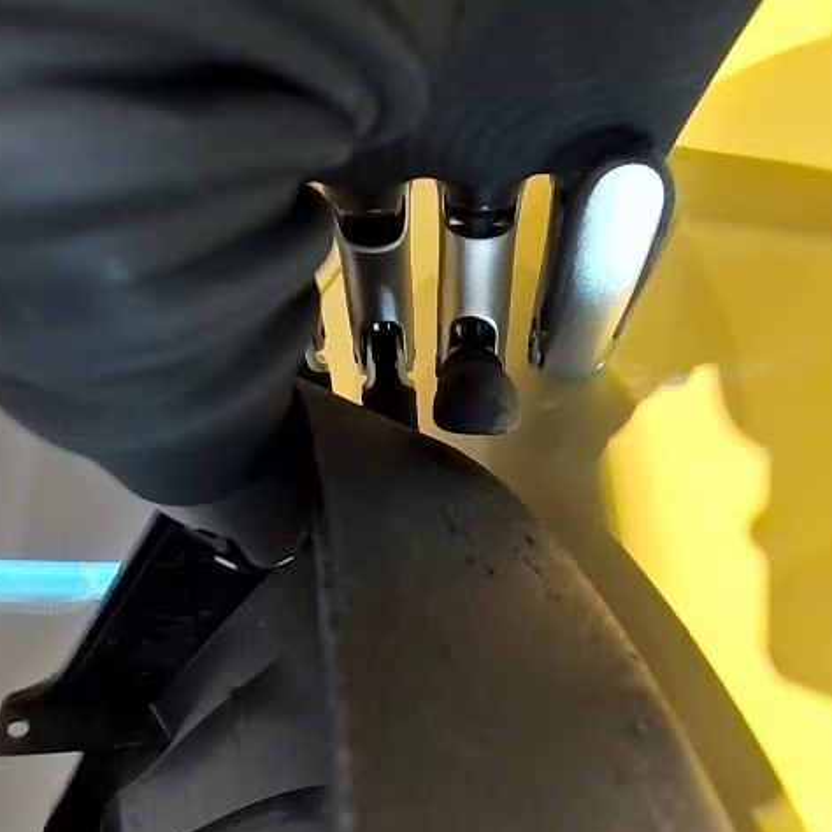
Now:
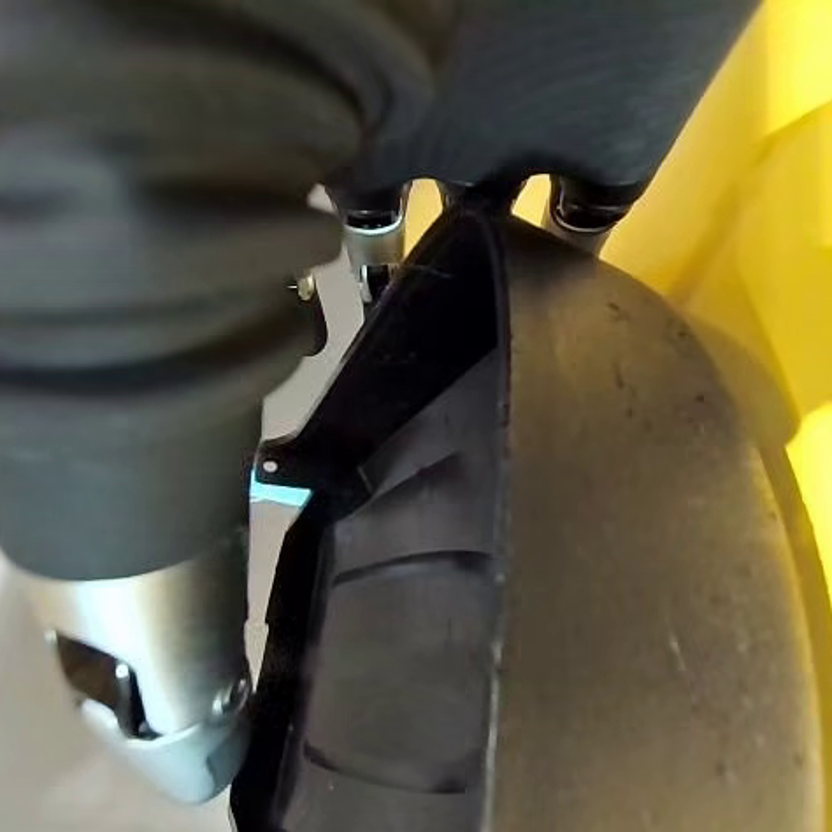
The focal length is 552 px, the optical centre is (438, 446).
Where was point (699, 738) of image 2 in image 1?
out of view
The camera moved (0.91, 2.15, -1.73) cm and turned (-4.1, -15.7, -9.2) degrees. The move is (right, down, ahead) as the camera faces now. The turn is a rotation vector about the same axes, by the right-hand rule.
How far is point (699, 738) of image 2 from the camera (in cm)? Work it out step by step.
Same point in image 1: out of view, so can't triangulate
Depth ~ 6.9 cm
